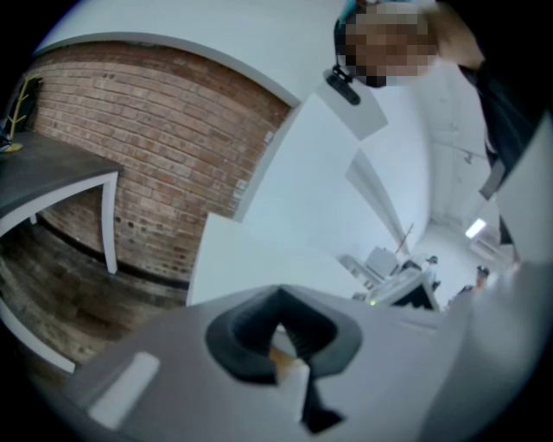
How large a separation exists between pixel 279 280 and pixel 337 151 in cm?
66.6

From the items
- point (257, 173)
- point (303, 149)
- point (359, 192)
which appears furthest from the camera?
point (359, 192)

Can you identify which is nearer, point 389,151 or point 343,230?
point 389,151

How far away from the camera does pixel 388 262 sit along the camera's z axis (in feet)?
3.368

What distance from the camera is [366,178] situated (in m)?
0.999

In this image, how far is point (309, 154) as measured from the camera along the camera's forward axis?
558 mm

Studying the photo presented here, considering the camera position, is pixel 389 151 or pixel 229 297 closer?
pixel 229 297

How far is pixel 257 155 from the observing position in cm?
65.0

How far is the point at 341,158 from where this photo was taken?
0.625m

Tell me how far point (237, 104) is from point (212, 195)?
1.611 ft

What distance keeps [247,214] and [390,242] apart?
2558 mm

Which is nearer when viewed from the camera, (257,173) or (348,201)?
(257,173)

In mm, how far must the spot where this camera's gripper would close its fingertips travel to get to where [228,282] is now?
186

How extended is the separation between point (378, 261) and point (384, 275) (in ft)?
0.519

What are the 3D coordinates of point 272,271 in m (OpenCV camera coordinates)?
(-0.014, 0.145, 0.361)

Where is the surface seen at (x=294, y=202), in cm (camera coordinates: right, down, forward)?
(8.2, -9.2, 62.9)

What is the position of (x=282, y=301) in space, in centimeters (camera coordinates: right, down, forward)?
(0.4, 6.7, 9.8)

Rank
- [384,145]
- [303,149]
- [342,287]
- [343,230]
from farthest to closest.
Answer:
[343,230], [384,145], [303,149], [342,287]

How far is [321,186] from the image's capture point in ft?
2.133

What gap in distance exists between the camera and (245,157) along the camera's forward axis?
0.633 m

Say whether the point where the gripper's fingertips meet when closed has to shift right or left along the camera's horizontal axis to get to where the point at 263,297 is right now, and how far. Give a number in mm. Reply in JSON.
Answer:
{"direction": "left", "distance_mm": 18}

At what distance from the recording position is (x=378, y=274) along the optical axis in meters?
1.068

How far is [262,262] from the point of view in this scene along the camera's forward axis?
376 millimetres

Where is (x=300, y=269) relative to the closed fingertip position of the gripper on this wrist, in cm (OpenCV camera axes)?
(7.5, 12.4, 34.5)

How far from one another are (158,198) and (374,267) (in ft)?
6.006

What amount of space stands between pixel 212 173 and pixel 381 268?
1.620 meters

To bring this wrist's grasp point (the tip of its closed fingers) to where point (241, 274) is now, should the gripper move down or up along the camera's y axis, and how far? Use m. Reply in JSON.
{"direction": "down", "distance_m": 0.071}
